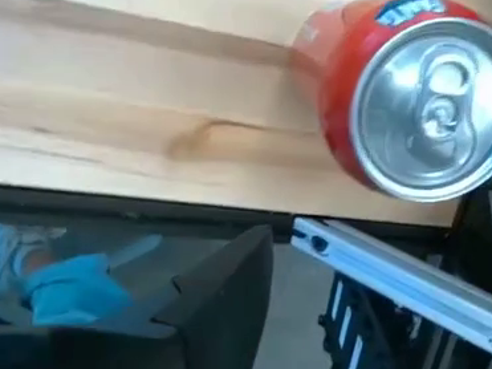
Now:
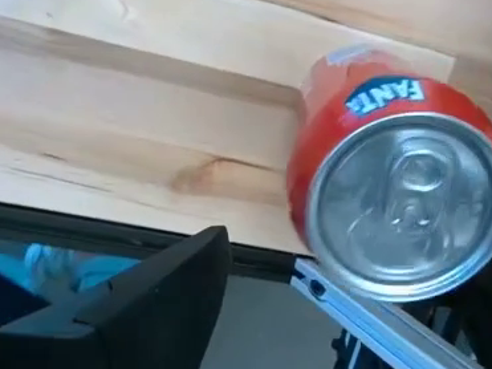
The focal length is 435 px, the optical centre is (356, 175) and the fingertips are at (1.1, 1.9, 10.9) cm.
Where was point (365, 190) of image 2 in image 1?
[399, 99]
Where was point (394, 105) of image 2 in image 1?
[421, 16]
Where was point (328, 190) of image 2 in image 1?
[362, 101]
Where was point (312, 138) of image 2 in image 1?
[342, 57]
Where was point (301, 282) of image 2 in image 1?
[302, 240]
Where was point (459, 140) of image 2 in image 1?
[478, 46]
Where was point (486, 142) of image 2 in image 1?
out of view
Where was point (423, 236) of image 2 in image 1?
[451, 140]
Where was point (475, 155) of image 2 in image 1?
out of view
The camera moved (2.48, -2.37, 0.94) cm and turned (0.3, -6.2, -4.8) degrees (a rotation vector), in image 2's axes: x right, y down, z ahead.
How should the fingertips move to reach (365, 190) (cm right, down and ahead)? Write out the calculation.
In image 1: (399, 99)
Lens distortion: small
With the camera's turn undone = (399, 99) rotated by (-0.3, 6.2, 4.8) degrees = (453, 106)
Disparity in x = 453 - 365 = 88 px
Pixels from centre = 453 - 356 = 97 px
Depth = (focal length × move right - pixels from centre × move ahead) / disparity = (435 × 2.48 - 97 × 0.94) / 88 = (1078.8 - 91.18) / 88 = 987.62 / 88 = 11.2 cm
Right of the camera = (x - centre x) × depth / focal length = (365 - 356) × 11.2 / 435 = 0.2 cm
Down from the camera = (y - centre y) × depth / focal length = (190 - 175) × 11.2 / 435 = 0.4 cm
From the fingertips = (right, down, depth) - fingertips = (0.2, 0.4, 11.2) - (1.1, 1.9, 10.9) = (-0.9, -1.5, 0.3) cm
Between the fingers? maybe
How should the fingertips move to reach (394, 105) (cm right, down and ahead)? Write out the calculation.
In image 1: (421, 16)
Lens distortion: small
With the camera's turn undone = (421, 16) rotated by (-0.3, 6.2, 4.8) degrees = (483, 23)
Disparity in x = 483 - 394 = 89 px
Pixels from centre = 483 - 356 = 127 px
Depth = (focal length × move right - pixels from centre × move ahead) / disparity = (435 × 2.48 - 127 × 0.94) / 89 = (1078.8 - 119.38) / 89 = 959.42 / 89 = 10.8 cm
Right of the camera = (x - centre x) × depth / focal length = (394 - 356) × 10.8 / 435 = 0.9 cm
Down from the camera = (y - centre y) × depth / focal length = (105 - 175) × 10.8 / 435 = -1.7 cm
From the fingertips = (right, down, depth) - fingertips = (0.9, -1.7, 10.8) - (1.1, 1.9, 10.9) = (-0.2, -3.6, -0.1) cm
Between the fingers? no
